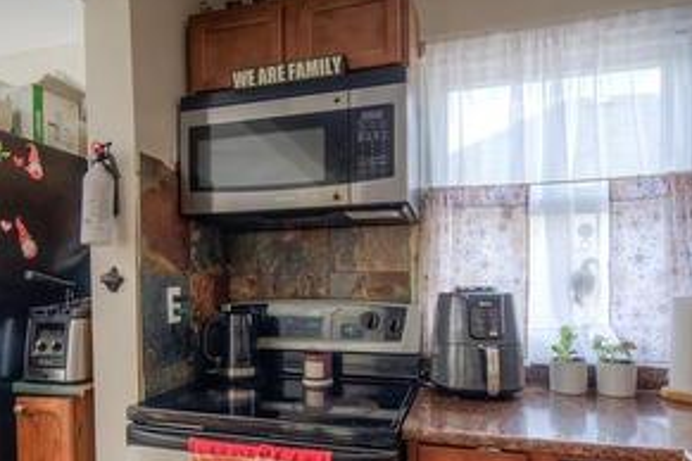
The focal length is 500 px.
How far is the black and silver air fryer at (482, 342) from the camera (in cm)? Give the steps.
Edges: (476, 286), (476, 396)
True size ≈ 32.9 cm
Apparent size = 396 − 286 = 110 px
Depth = focal length × true size / apparent size = 500 × 32.9 / 110 = 149.5 cm
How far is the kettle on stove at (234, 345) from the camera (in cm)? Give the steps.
Edges: (230, 305), (230, 383)
True size ≈ 26.9 cm
Apparent size = 383 − 305 = 78 px
Depth = focal length × true size / apparent size = 500 × 26.9 / 78 = 172.4 cm
